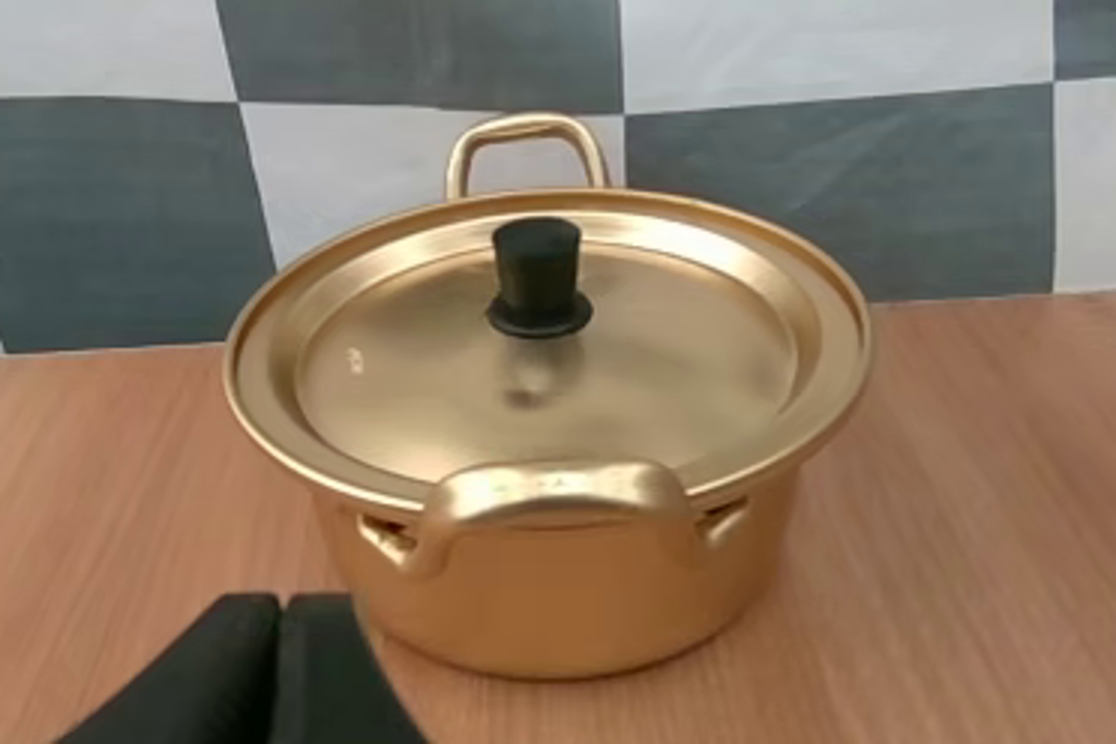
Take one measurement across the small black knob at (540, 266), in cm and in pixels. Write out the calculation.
Actual size ≈ 3.1 cm
Opposite edges: (540, 217), (540, 337)
Size in the image = 337 - 217 = 120 px
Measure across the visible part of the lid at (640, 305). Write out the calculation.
Actual size ≈ 16.8 cm
Opposite edges: (239, 322), (862, 297)
Size in the image = √((862 - 239)² + (322 - 297)²) = 624 px
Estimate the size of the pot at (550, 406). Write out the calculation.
Actual size ≈ 15.6 cm
Opposite edges: (279, 273), (783, 532)
Size in the image = √((783 - 279)² + (532 - 273)²) = 567 px
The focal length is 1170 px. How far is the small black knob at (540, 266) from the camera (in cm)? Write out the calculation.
Depth = focal length · actual size / size in the image = 1170 · 3.1 / 120 = 30.2 cm
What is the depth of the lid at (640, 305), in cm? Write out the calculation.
Depth = focal length · actual size / size in the image = 1170 · 16.8 / 624 = 31.5 cm
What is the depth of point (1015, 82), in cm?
42.9
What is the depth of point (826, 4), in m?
0.427
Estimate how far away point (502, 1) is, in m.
0.441
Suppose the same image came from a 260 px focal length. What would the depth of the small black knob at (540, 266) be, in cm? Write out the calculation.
Depth = focal length · actual size / size in the image = 260 · 3.1 / 120 = 6.7 cm
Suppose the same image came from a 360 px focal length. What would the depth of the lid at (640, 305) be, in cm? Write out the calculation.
Depth = focal length · actual size / size in the image = 360 · 16.8 / 624 = 9.7 cm
